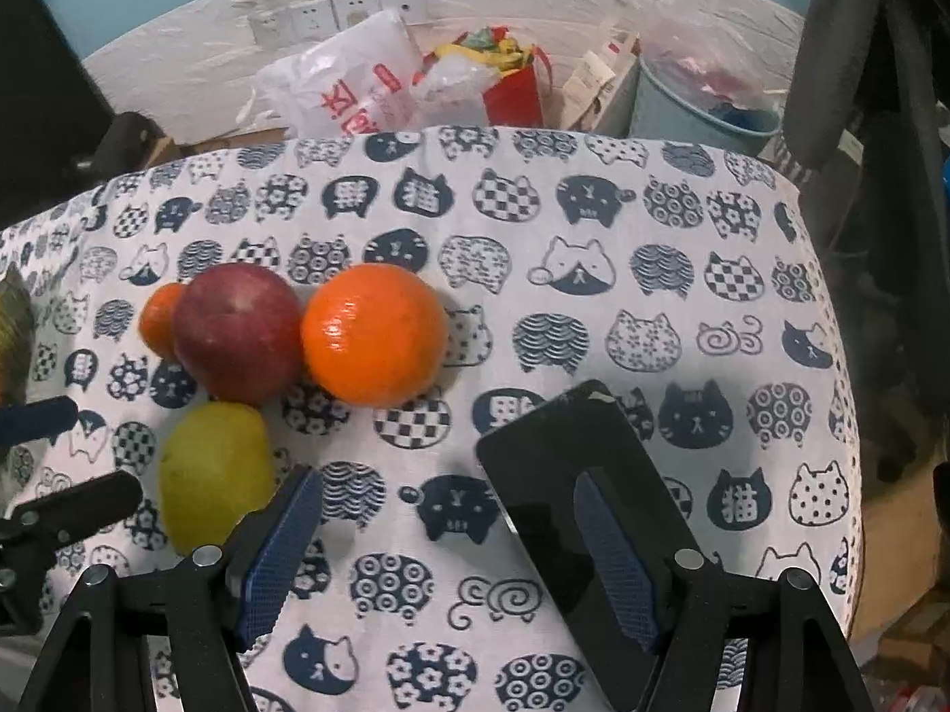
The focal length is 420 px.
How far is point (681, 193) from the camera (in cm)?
21.7
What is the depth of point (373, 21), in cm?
51.3
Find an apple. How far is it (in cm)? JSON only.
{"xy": [235, 318], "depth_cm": 17.0}
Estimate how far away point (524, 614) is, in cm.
16.8
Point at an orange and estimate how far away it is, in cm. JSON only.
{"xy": [375, 327], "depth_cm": 17.2}
